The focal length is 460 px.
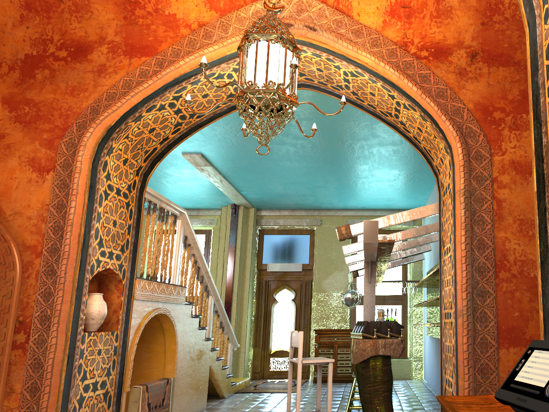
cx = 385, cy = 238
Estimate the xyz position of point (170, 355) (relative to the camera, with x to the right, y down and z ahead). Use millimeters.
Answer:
(-3008, 1655, 6483)

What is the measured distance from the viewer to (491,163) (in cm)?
454

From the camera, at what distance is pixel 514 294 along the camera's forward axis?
431cm

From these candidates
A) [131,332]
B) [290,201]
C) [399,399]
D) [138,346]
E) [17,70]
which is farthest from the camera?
[290,201]

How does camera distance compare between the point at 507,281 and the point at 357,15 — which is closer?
the point at 507,281

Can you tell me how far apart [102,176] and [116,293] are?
1.31 m

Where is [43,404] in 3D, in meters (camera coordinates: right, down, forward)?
(-2.91, 1.42, 3.93)

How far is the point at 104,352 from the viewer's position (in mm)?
4738

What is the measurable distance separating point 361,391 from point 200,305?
3474mm

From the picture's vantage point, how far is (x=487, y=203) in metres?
4.45

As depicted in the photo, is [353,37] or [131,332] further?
[131,332]

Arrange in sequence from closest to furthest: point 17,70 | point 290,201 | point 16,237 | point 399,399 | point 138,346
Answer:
1. point 16,237
2. point 17,70
3. point 138,346
4. point 399,399
5. point 290,201

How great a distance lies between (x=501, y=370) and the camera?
418 cm

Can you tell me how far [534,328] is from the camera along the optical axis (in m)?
4.26

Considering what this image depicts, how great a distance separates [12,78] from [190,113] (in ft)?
5.39

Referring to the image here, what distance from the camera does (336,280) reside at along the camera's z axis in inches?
474

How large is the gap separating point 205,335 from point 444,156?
17.0ft

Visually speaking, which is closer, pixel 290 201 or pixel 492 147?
pixel 492 147

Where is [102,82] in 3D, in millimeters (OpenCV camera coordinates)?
(-2851, -1563, 4566)

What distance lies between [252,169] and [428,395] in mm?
5760

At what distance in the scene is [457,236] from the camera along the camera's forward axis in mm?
4394

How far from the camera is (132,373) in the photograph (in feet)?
21.2

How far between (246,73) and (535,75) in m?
2.15
